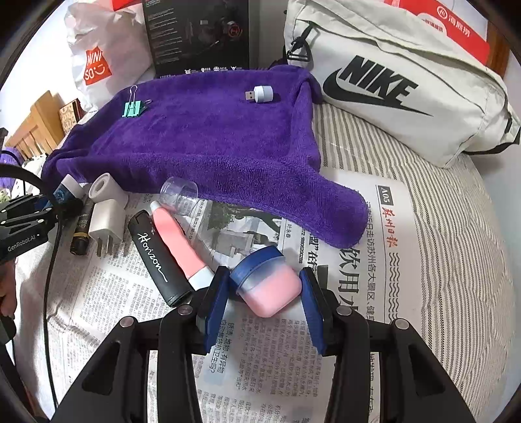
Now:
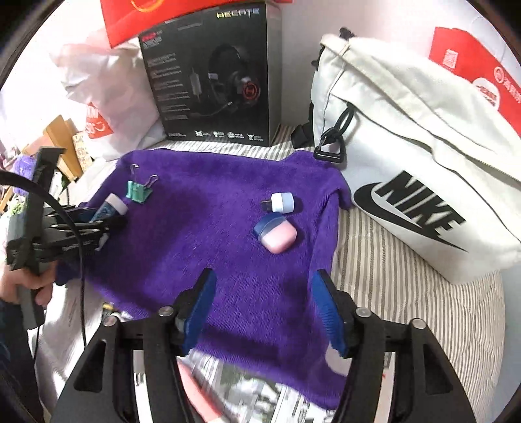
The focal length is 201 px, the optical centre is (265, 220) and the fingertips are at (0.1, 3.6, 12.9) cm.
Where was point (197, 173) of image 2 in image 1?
[188, 89]
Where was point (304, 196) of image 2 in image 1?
[281, 90]
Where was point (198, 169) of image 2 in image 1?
[190, 86]
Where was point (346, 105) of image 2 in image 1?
[308, 24]
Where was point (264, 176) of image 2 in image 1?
[247, 80]
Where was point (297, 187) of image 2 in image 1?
[275, 85]
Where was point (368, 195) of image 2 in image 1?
[334, 82]
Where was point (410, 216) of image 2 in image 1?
[371, 91]
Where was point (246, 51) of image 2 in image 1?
[232, 3]
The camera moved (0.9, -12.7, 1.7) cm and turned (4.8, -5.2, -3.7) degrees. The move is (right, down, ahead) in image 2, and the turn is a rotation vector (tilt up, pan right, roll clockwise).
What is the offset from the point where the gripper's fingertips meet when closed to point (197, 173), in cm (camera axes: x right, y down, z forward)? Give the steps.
In image 1: (188, 89)
Lens distortion: too large to triangulate
Depth by eye ~ 26.0 cm
Right of the camera ~ -9.4 cm
Down from the camera ~ -6.5 cm
From the fingertips = (right, down, depth) - fingertips = (-9.4, -6.5, 26.0) - (0.1, 3.6, 12.9) = (-9.5, -10.1, 13.1) cm
Is that point where the fingertips would close? no
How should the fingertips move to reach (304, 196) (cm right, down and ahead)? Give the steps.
In image 1: (281, 90)
Lens distortion: too large to triangulate
Depth by eye ~ 22.8 cm
Right of the camera ~ 4.5 cm
Down from the camera ~ -2.9 cm
From the fingertips = (right, down, depth) - fingertips = (4.5, -2.9, 22.8) - (0.1, 3.6, 12.9) = (4.4, -6.5, 9.9) cm
Is that point where the fingertips would close? no
